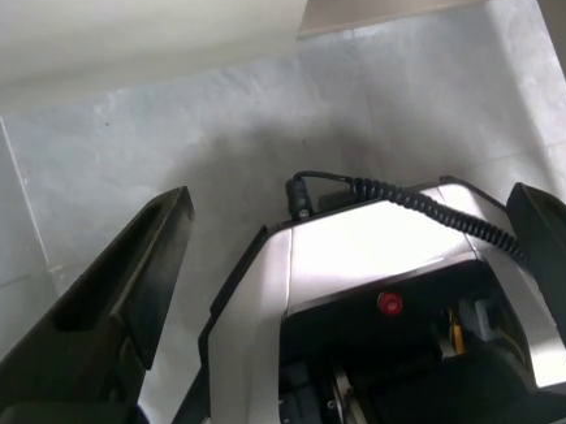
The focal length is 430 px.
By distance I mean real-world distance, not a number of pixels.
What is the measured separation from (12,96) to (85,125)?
13.1 centimetres

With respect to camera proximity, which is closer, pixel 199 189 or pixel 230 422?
pixel 230 422

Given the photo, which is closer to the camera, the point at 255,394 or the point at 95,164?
the point at 255,394

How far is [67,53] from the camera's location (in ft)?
1.42

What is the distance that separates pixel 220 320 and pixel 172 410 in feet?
1.16

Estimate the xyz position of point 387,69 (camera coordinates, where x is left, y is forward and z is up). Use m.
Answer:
(-0.178, 0.710, 0.242)

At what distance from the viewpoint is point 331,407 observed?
49.2cm

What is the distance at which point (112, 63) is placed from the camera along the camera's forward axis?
19.46 inches

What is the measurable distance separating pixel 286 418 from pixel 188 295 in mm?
294

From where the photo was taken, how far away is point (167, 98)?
26.44 inches

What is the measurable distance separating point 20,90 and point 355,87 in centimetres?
47.3

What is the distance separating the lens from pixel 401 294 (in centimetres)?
48.4

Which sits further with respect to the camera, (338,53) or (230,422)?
(338,53)

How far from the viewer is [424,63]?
2.339ft

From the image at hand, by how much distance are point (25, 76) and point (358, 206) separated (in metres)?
0.38

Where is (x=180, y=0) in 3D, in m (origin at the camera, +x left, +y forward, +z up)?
(0.085, 0.366, 0.178)

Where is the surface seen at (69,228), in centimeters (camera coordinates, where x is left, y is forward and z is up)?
(32.5, 67.7, -2.5)

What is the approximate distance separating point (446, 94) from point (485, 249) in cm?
35.8

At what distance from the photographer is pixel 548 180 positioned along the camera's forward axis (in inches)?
29.80

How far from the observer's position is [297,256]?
46.7cm

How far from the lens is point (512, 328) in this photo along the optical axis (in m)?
0.49
